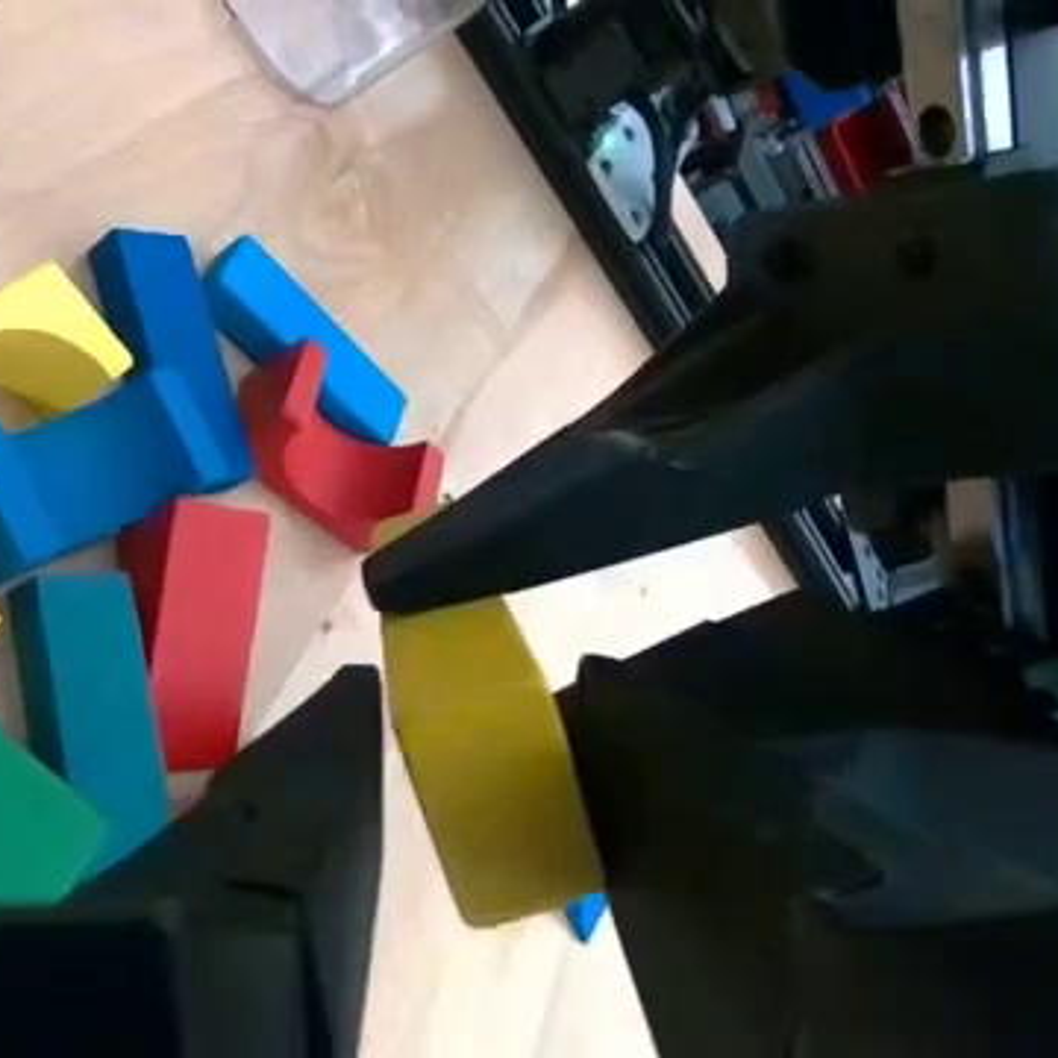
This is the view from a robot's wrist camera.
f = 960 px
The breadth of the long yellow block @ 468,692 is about 15 mm.
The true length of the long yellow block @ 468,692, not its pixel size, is 33 mm.
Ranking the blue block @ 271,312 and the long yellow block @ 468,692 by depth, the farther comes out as the blue block.
